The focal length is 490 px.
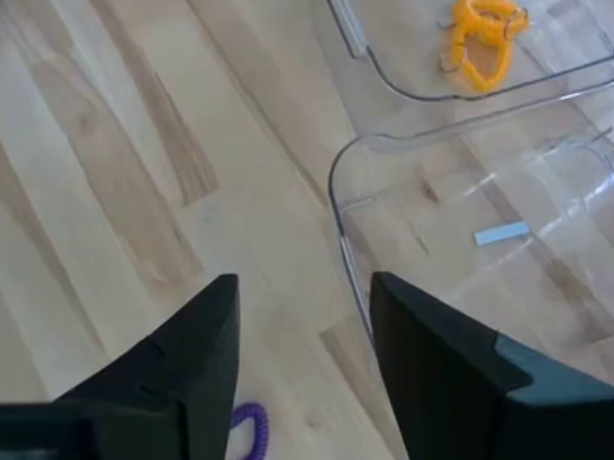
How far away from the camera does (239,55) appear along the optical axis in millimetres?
391

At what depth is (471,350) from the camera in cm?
7.4

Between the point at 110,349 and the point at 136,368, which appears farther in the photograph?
the point at 110,349

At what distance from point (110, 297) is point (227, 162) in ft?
0.43

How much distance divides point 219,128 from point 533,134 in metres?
0.25

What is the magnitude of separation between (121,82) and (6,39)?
10.5 cm

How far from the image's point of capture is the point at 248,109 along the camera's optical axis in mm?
381

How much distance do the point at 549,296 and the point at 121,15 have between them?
0.40 metres

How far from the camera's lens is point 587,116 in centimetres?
40.4

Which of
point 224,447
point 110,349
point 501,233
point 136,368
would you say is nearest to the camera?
point 136,368

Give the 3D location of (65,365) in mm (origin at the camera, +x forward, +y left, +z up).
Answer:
(327, 167, -94)

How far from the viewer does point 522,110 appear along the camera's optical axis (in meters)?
0.40

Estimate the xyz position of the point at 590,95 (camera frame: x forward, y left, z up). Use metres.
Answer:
(0.408, -0.228, 0.109)

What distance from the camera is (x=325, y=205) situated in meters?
0.37

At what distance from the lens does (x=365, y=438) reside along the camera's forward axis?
335 mm

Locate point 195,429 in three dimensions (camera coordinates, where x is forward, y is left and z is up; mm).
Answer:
(67, 16, -28)

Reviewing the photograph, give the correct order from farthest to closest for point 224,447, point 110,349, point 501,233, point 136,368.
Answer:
point 501,233 → point 110,349 → point 224,447 → point 136,368

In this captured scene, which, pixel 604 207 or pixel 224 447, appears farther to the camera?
pixel 604 207

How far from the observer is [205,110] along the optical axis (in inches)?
14.87

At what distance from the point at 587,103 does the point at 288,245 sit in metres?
0.27

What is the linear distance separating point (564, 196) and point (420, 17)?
0.18m

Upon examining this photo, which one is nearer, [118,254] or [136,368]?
[136,368]

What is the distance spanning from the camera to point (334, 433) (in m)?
0.33
